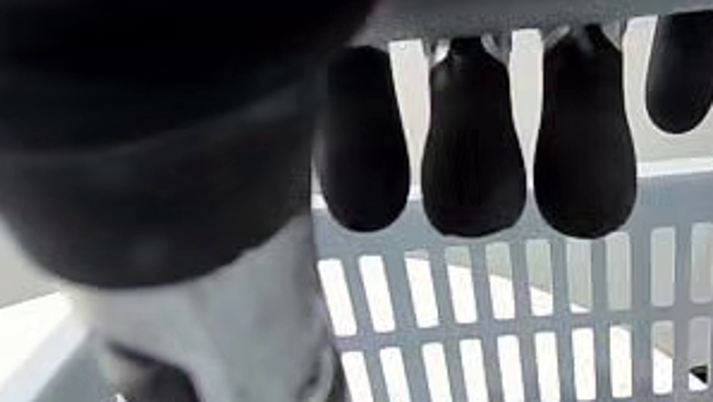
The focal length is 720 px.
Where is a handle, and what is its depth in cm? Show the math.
Location: (601, 168)
Edge pixels: (539, 131), (628, 131)
Apparent span = 628 − 539 = 89 px
Physical span ≈ 1.4 cm
Depth = focal length × physical span ÷ apparent span = 720 × 1.4 ÷ 89 = 11.3 cm
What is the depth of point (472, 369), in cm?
39.6
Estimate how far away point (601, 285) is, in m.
0.283
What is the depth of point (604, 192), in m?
0.115
